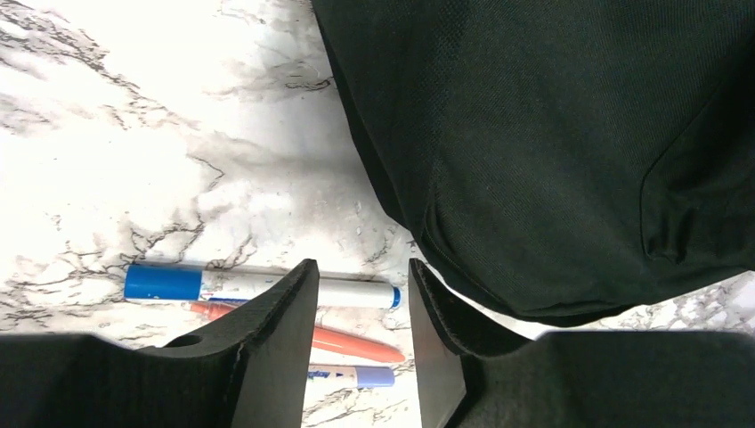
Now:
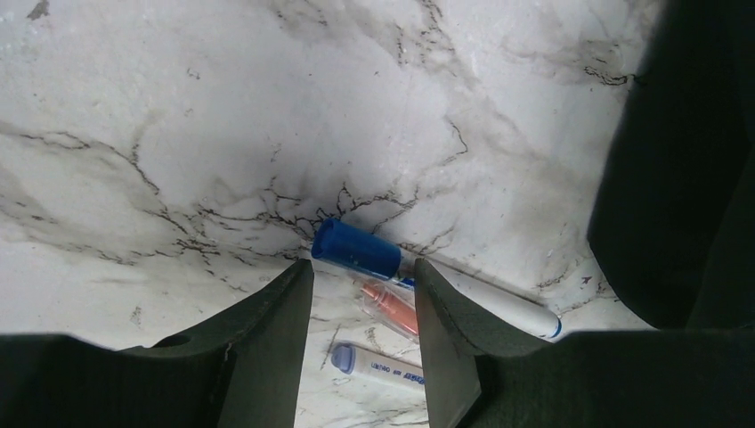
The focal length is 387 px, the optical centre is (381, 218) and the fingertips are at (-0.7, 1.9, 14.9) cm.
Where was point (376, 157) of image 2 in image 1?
[147, 201]
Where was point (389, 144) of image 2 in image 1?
[153, 189]
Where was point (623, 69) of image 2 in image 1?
[321, 76]
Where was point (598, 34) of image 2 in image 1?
[279, 59]
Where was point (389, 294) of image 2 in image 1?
[223, 306]
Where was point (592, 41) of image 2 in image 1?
[278, 65]
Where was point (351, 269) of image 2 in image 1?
[166, 300]
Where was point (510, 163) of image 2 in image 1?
[269, 171]
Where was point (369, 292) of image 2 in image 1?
[205, 310]
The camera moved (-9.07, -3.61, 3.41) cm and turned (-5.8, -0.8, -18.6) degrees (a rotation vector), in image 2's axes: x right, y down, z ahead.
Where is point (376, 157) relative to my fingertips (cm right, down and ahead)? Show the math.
In image 1: (147, 201)
Lens distortion: small
Corrected for the turn = (147, 201) rotated by (5.8, 0.8, 18.6) degrees = (174, 88)
Disparity in x = 174 - 376 = -202 px
Pixels from centre = 174 - 381 = -207 px
Depth = (focal length * move right - pixels from centre * move ahead) / disparity = (387 * (-9.07) - (-207) * 3.41) / (-202) = (-3510.09 - (-705.87)) / (-202) = -2804.22 / (-202) = 13.9 cm
Right of the camera = (x - centre x) * depth / focal length = (376 - 381) * 13.9 / 387 = -0.2 cm
Down from the camera = (y - centre y) * depth / focal length = (157 - 218) * 13.9 / 387 = -2.2 cm
Offset = (right, down, depth) - fingertips = (-0.2, -2.2, 13.9) - (-0.7, 1.9, 14.9) = (0.5, -4.1, -1.0) cm
Would the fingertips close on that exact spot? no
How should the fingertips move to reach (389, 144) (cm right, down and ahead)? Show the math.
In image 1: (153, 189)
Lens distortion: small
Corrected for the turn = (153, 189) rotated by (5.8, 0.8, 18.6) degrees = (183, 78)
Disparity in x = 183 - 389 = -206 px
Pixels from centre = 183 - 381 = -198 px
Depth = (focal length * move right - pixels from centre * move ahead) / disparity = (387 * (-9.07) - (-198) * 3.41) / (-206) = (-3510.09 - (-675.18)) / (-206) = -2834.91 / (-206) = 13.8 cm
Right of the camera = (x - centre x) * depth / focal length = (389 - 381) * 13.8 / 387 = 0.3 cm
Down from the camera = (y - centre y) * depth / focal length = (144 - 218) * 13.8 / 387 = -2.6 cm
Offset = (right, down, depth) - fingertips = (0.3, -2.6, 13.8) - (-0.7, 1.9, 14.9) = (1.0, -4.5, -1.1) cm
Would the fingertips close on that exact spot? no
